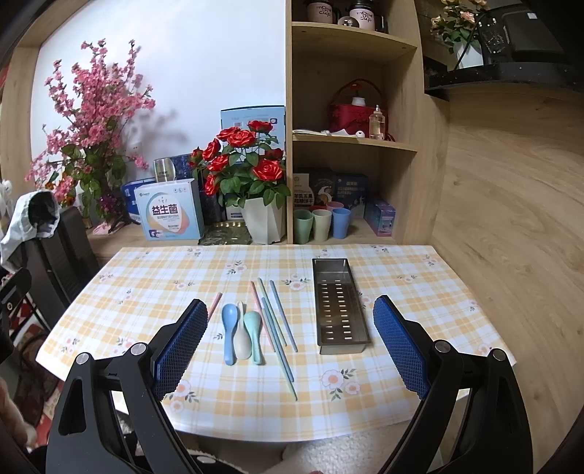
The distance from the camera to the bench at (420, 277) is 22.6 inches.
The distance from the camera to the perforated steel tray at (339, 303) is 19.8 inches.
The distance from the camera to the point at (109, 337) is 14.3 inches.
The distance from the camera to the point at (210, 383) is 12.5 inches.
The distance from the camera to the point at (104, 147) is 29.9 inches.
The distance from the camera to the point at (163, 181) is 33.0 inches.
